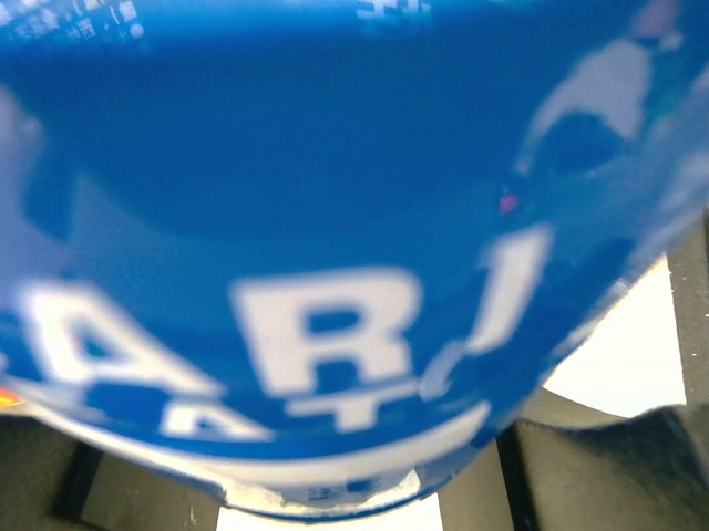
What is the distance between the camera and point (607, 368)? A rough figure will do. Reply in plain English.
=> 25 centimeters from the camera.
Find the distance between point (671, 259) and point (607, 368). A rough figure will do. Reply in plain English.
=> Best guess: 7 centimeters.
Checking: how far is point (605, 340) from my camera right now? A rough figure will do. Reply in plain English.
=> Roughly 25 centimeters.
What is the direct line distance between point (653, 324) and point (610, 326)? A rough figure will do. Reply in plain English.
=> Looks like 2 centimeters.
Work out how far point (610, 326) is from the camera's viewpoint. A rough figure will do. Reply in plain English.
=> 25 centimeters or so.
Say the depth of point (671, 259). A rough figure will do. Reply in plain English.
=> Estimated at 25 centimeters.
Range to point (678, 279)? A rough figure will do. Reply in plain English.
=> The camera is 24 centimeters from point (678, 279).
